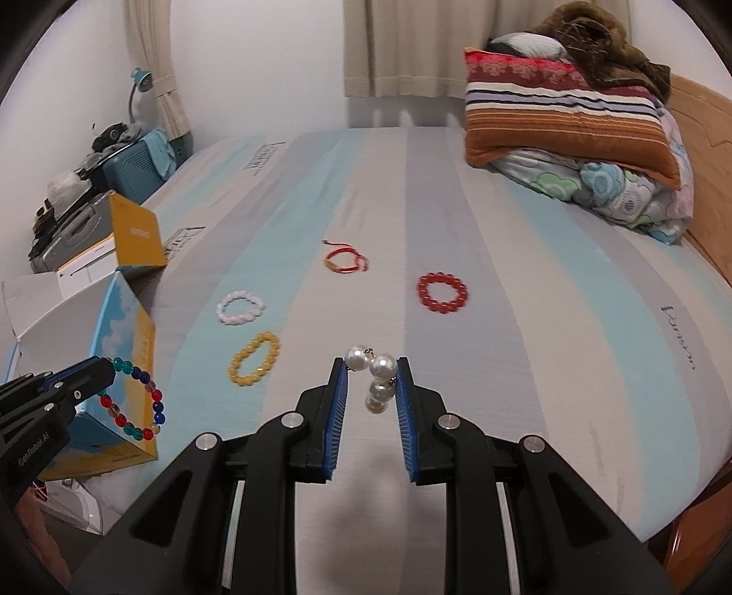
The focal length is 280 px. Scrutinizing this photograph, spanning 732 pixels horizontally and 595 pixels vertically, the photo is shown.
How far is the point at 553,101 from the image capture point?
20.19 inches

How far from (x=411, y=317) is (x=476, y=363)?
0.098m

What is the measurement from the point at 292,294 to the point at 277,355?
0.344 feet

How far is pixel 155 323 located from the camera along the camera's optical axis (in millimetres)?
354

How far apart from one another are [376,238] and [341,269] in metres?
0.108

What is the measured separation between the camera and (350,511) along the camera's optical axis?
194 millimetres

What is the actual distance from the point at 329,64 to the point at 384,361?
1224mm

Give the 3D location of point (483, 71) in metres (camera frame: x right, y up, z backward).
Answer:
(0.337, 0.700, -0.609)

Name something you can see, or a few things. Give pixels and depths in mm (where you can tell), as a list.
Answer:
- multicolour bead bracelet (137, 403)
- bed (549, 321): 331 mm

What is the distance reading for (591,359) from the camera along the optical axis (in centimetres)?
27.9

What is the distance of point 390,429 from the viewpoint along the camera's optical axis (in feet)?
0.822

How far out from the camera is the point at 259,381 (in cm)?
28.8

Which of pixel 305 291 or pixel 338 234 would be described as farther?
pixel 338 234

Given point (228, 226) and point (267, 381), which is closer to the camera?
point (267, 381)

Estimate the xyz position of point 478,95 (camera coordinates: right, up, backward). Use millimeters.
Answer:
(307, 598, -630)

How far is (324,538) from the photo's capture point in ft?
0.570

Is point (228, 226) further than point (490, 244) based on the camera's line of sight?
Yes

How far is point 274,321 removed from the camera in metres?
0.351
